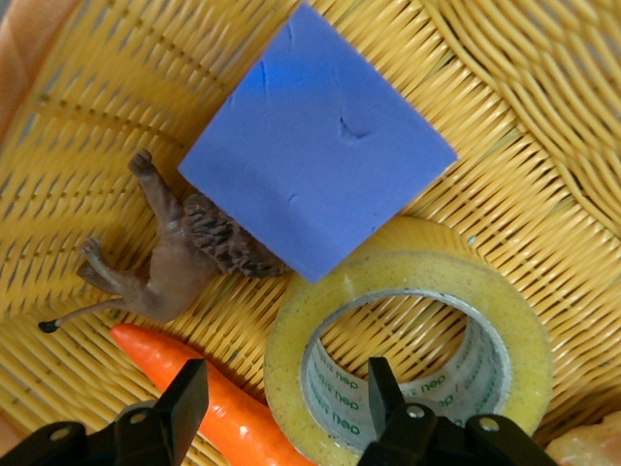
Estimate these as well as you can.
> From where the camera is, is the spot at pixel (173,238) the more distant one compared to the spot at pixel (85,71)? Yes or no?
yes
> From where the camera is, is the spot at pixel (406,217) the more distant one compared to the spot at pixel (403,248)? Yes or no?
yes
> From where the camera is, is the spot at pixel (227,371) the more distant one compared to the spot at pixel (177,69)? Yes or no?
yes
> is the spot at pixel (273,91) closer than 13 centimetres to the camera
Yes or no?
yes
